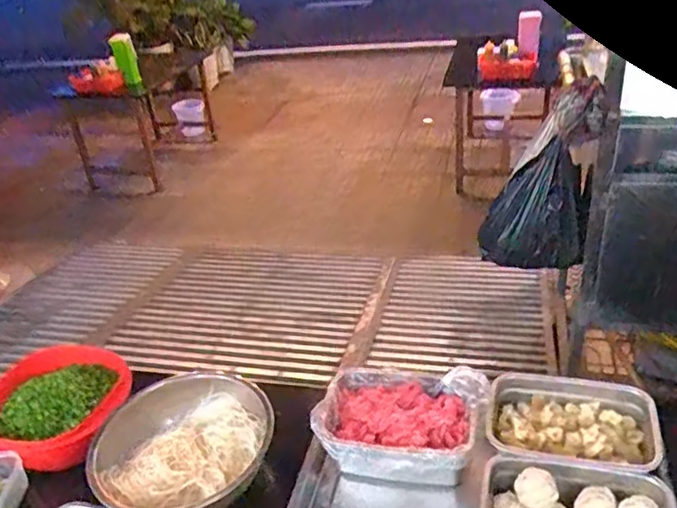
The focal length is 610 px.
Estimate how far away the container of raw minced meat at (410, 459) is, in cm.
87.6
